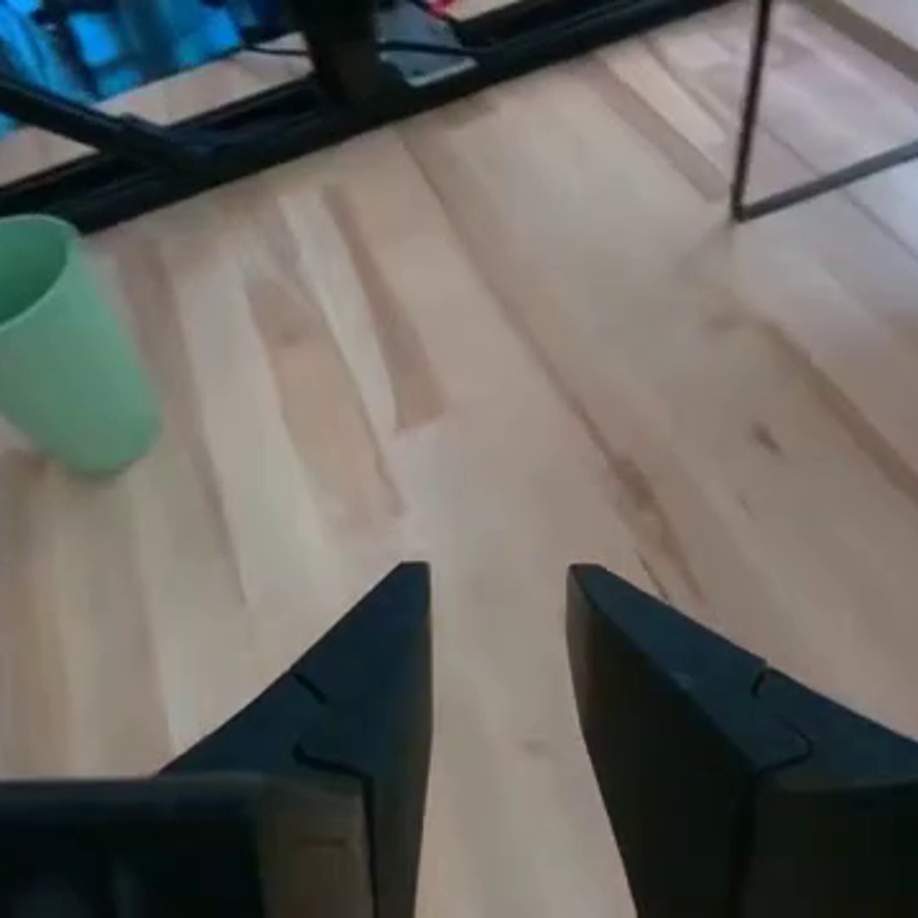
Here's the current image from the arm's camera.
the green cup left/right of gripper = left
